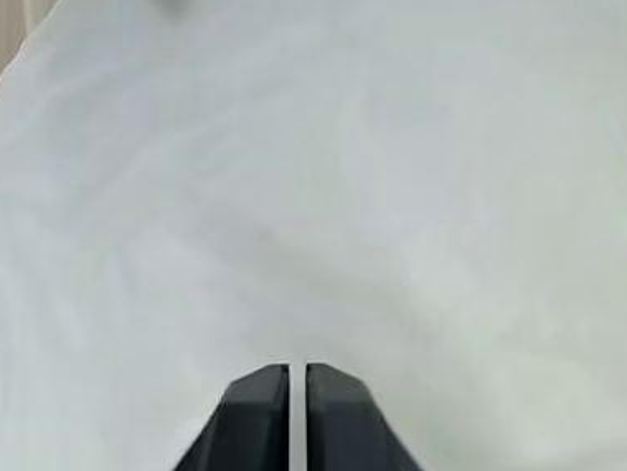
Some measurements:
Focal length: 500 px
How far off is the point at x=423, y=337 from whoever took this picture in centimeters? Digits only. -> 10.7
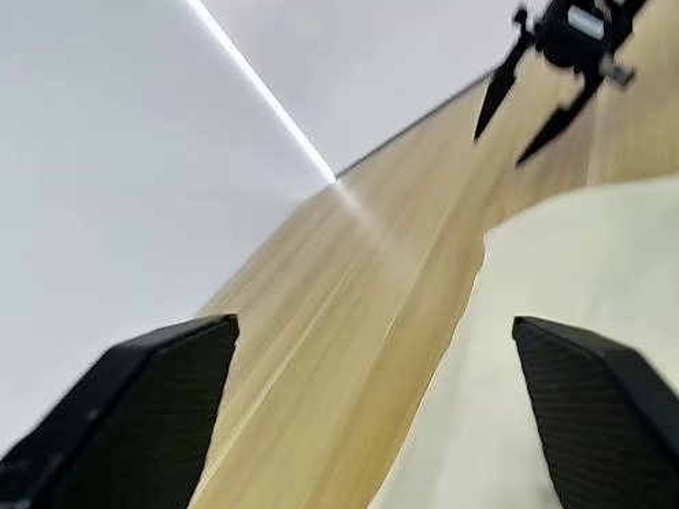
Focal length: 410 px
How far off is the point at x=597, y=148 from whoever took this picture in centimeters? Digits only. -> 29.3
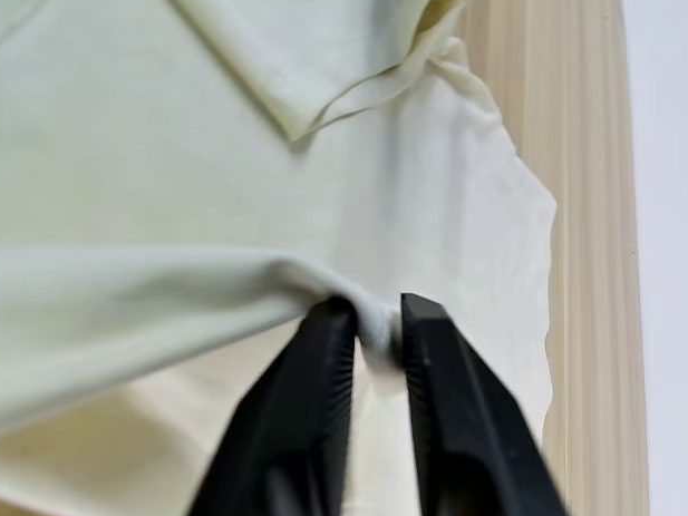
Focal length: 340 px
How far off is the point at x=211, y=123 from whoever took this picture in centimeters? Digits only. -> 12.8
